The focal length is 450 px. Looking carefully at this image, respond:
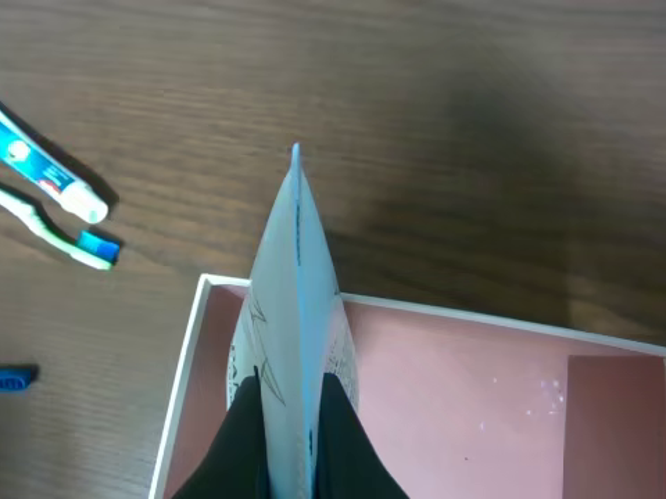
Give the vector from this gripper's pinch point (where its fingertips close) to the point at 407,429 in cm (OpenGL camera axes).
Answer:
(5.0, -6.6, -16.1)

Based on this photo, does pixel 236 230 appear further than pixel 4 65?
No

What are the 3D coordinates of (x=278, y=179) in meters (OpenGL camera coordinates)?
(-0.036, 0.046, -0.292)

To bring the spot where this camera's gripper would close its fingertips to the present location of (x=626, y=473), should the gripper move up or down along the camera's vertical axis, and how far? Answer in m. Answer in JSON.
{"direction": "down", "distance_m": 0.060}

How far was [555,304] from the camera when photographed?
272mm

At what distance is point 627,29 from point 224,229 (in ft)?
0.97

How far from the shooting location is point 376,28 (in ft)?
1.04

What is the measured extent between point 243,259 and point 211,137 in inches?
3.50

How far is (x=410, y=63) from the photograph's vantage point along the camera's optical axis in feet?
1.02

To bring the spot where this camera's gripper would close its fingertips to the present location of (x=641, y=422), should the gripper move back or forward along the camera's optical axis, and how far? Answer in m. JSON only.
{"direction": "forward", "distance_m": 0.100}

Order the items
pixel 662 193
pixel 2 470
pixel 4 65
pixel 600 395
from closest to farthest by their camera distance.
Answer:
pixel 600 395 < pixel 2 470 < pixel 662 193 < pixel 4 65

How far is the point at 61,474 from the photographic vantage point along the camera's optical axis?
0.827 ft

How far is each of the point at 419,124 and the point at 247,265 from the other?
0.474ft

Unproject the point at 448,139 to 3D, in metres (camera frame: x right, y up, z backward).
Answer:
(0.074, 0.071, -0.297)

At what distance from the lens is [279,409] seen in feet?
0.24

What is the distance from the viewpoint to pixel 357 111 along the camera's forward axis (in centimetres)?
30.2

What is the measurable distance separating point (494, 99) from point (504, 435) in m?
0.21

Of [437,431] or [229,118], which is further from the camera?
[229,118]

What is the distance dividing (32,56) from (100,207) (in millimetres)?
152

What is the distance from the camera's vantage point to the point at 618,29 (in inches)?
12.27

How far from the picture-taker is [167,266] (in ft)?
0.92

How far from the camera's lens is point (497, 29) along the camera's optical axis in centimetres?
31.4

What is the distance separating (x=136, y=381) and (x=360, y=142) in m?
0.21

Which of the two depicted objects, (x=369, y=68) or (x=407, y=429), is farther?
(x=369, y=68)

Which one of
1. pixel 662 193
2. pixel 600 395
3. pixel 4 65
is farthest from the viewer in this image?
pixel 4 65

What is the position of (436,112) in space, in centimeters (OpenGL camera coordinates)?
(6.7, 9.0, -30.1)

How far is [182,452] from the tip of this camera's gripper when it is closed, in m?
0.11
